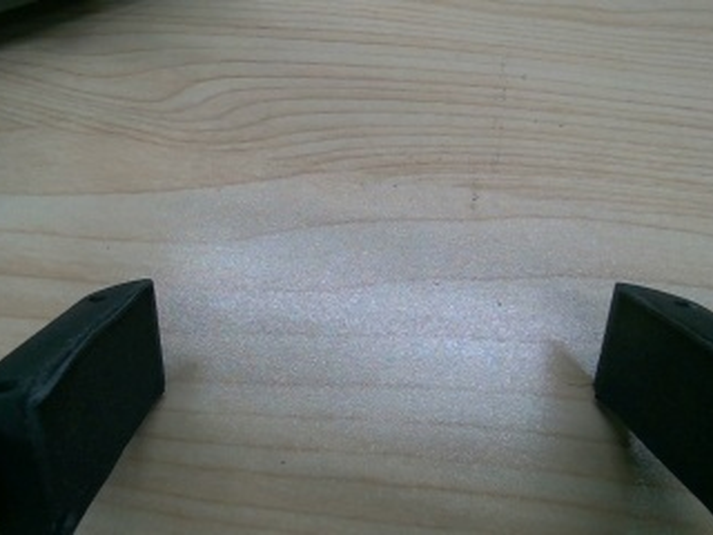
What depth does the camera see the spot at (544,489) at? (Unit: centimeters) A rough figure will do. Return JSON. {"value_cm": 10}
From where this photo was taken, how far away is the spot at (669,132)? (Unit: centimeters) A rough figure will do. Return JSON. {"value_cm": 15}
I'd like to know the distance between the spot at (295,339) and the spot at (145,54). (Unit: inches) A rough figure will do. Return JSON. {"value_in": 4}
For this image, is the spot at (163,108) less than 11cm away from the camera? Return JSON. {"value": false}
